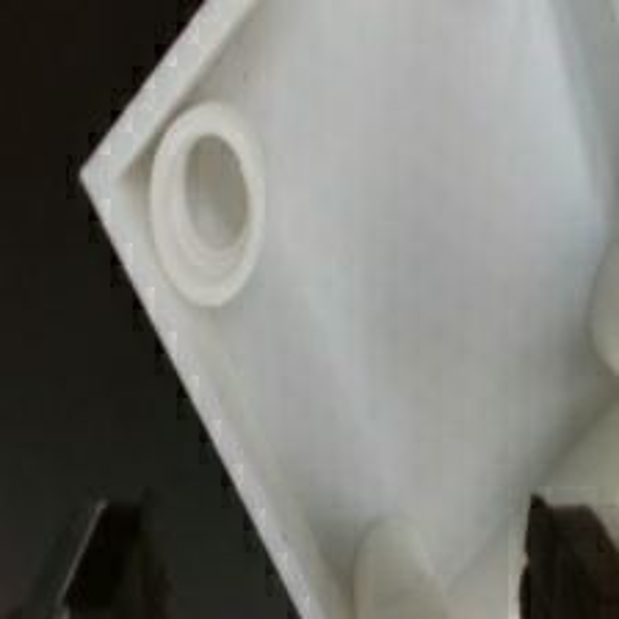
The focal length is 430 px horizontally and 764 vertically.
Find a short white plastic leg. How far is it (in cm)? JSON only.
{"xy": [393, 576], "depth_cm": 16.3}
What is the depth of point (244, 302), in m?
0.162
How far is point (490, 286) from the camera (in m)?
0.168
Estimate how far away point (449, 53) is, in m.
0.153
